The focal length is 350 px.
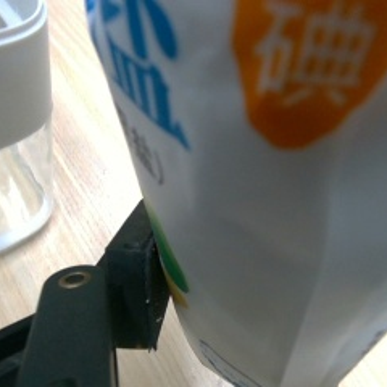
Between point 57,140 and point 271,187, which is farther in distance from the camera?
point 57,140

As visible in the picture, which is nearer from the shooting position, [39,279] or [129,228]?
[129,228]

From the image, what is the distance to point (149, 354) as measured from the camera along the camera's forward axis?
15.3 cm

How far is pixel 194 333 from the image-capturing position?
0.08 m

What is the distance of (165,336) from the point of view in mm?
158

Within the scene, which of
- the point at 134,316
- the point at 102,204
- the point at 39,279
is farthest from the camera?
the point at 102,204

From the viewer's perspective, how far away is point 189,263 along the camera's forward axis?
0.06m

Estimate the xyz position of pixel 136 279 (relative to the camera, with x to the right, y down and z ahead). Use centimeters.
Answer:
(-1.1, 1.7, 7.3)

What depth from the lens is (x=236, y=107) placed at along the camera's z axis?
0.04m

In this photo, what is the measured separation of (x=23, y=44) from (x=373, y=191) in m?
0.09

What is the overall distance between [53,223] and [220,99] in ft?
0.50

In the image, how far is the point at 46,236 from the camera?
0.560 ft

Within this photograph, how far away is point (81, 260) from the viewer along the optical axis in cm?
16.8

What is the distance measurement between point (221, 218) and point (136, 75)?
2.2 centimetres

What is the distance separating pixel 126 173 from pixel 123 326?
136mm

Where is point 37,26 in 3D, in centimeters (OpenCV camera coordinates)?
(-4.0, -4.3, 9.5)

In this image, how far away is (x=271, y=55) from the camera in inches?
1.42
